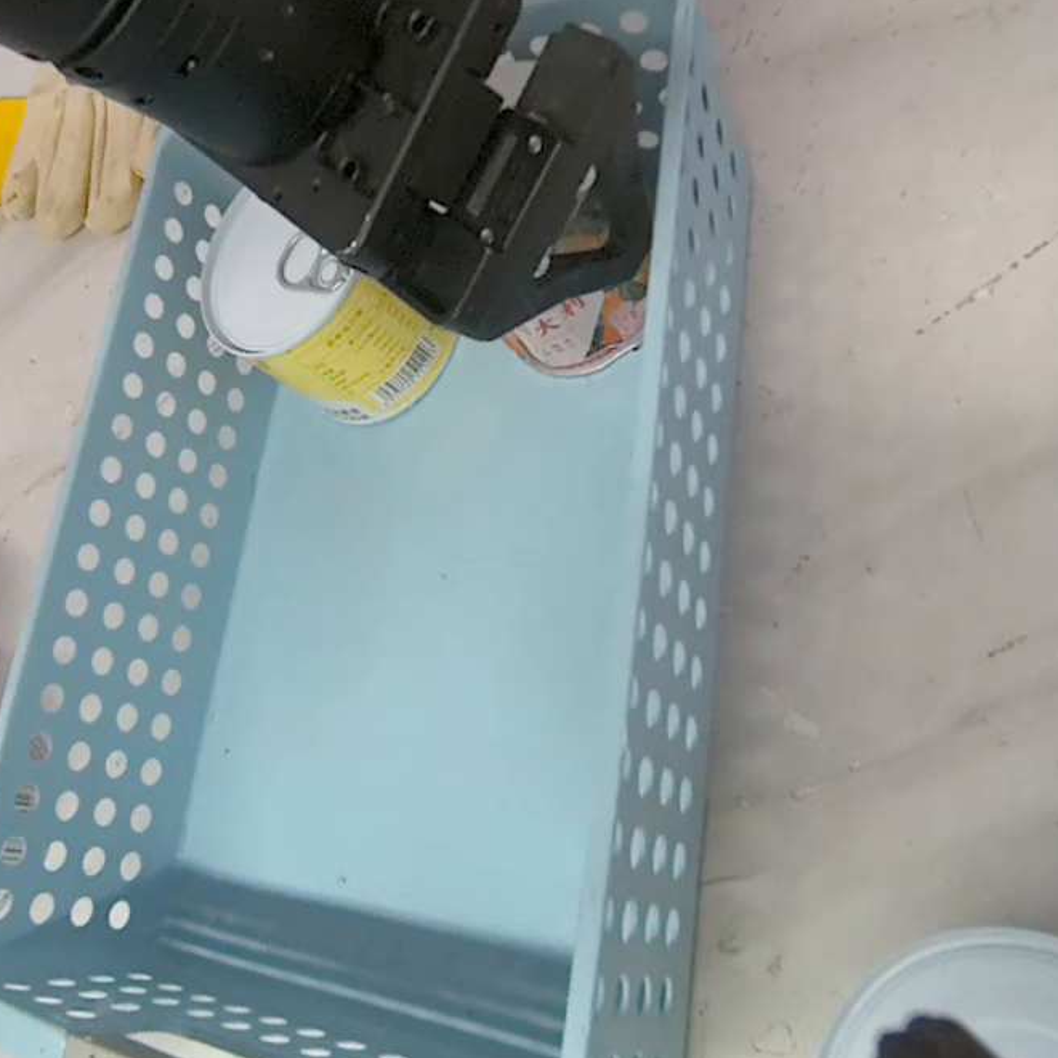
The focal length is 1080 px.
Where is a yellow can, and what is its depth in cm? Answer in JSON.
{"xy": [294, 313], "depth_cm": 36.4}
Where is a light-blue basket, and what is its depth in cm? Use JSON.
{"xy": [335, 840], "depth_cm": 35.6}
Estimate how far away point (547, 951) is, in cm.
30.5
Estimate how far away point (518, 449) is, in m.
0.368
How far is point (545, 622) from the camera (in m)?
0.340
